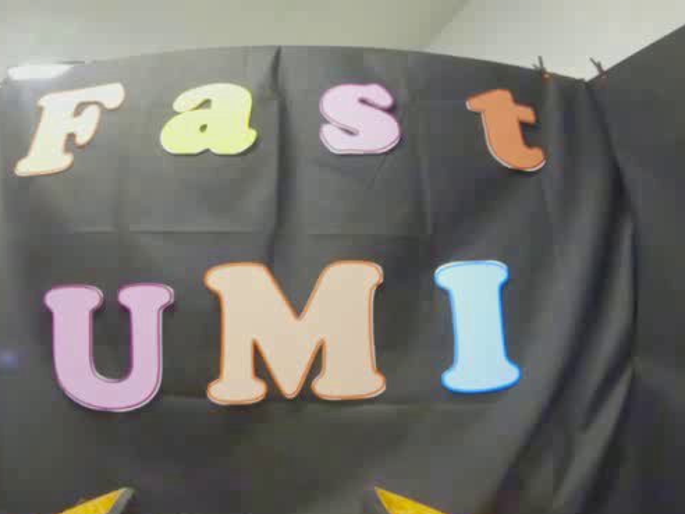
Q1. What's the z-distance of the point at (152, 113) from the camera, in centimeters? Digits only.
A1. 112.6

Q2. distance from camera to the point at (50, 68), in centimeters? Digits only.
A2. 123.1

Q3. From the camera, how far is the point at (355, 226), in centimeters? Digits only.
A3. 105.0

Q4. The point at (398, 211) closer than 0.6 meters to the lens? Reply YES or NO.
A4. NO.

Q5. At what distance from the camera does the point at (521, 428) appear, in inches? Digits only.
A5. 35.1

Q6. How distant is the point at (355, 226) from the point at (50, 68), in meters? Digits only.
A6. 1.237

